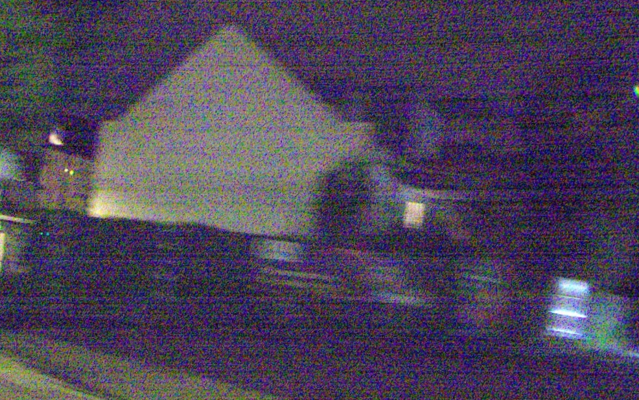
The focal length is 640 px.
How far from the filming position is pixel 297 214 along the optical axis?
19.0 meters

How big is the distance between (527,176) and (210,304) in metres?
17.6

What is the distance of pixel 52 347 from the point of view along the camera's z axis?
823 cm

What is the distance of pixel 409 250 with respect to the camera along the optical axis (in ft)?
55.0

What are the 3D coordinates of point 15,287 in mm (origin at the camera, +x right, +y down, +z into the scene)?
(-6055, 1636, 12107)

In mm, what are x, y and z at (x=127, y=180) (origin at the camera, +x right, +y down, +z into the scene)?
(-6688, -652, 22000)

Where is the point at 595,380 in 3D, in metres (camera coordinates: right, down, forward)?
(5.09, 3.23, 12.13)

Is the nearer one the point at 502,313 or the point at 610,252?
the point at 502,313

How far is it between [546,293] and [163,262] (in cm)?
1014

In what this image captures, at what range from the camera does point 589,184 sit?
85.1 ft

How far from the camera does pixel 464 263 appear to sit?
47.8 ft

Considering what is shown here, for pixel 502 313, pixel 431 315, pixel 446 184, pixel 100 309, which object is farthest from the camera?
pixel 446 184

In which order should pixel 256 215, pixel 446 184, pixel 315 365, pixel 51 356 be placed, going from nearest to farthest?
pixel 51 356, pixel 315 365, pixel 256 215, pixel 446 184

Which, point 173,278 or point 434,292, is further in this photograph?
point 434,292

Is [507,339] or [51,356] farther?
[507,339]

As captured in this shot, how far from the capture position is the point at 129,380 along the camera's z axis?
267 inches

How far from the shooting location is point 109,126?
2272 centimetres

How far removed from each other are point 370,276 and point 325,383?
5270 millimetres

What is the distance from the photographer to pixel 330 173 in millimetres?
18634

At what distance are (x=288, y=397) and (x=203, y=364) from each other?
1733mm

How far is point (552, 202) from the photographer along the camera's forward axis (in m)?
26.1

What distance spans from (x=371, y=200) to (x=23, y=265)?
12.5 m

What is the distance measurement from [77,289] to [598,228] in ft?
63.1
